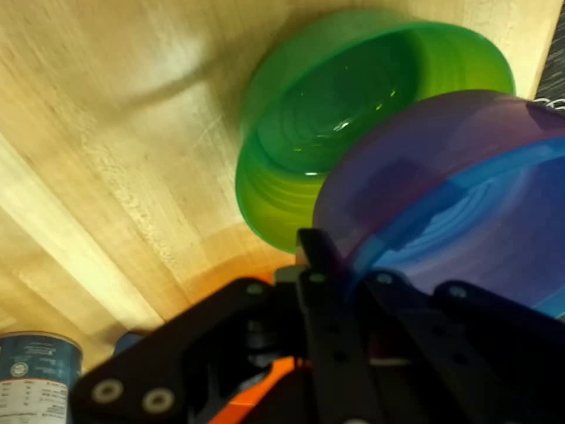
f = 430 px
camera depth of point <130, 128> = 19.5 cm.
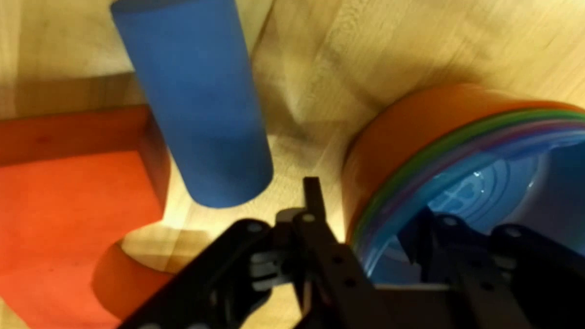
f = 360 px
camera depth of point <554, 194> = 18.0 cm.
